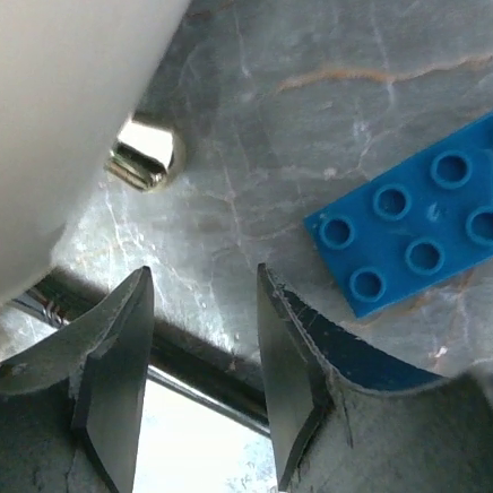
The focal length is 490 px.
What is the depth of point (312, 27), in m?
0.144
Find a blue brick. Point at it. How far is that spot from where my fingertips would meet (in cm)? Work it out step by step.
Where the fingertips would meet: pixel (203, 278), depth ~ 15.0 cm
Blue brick: pixel (455, 198), depth ~ 12.2 cm
Forward = object depth - fingertip depth = 12.2 - 15.0 = -2.8 cm
Right of the fingertips ~ 6.3 cm
Down from the fingertips ~ -2.3 cm
Total distance = sqrt(forward**2 + right**2 + down**2) = sqrt((-2.8)**2 + 6.3**2 + (-2.3)**2) = 7.3 cm
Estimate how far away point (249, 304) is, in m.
0.157
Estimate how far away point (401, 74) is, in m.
0.135
